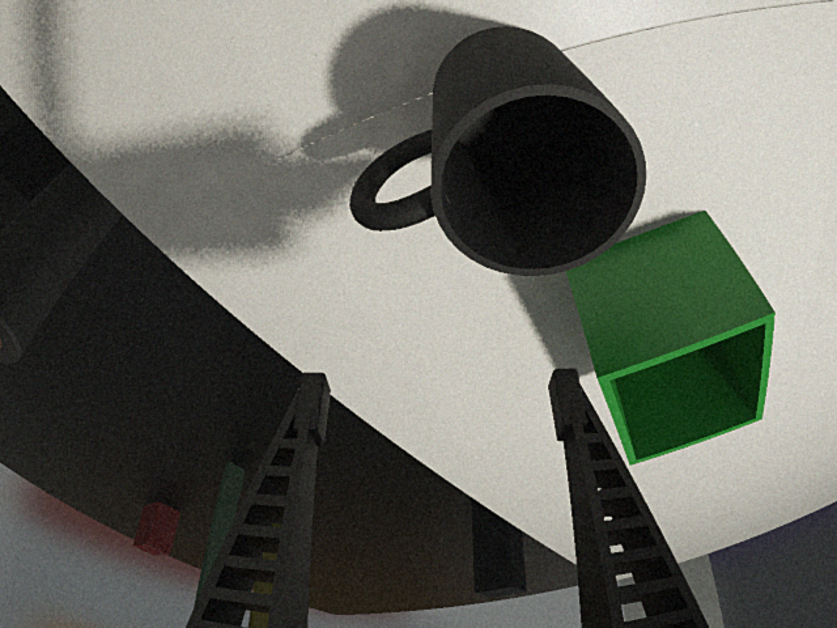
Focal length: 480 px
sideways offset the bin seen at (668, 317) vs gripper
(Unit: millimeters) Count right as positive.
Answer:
108
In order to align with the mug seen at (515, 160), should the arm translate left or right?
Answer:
right
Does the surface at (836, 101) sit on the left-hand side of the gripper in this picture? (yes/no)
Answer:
no
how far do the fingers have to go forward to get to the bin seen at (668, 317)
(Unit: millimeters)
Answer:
61
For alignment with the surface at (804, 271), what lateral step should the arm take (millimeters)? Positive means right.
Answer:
257
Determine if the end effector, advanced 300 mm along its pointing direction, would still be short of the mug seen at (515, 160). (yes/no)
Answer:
no
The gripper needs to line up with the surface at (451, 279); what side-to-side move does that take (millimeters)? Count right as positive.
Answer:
10
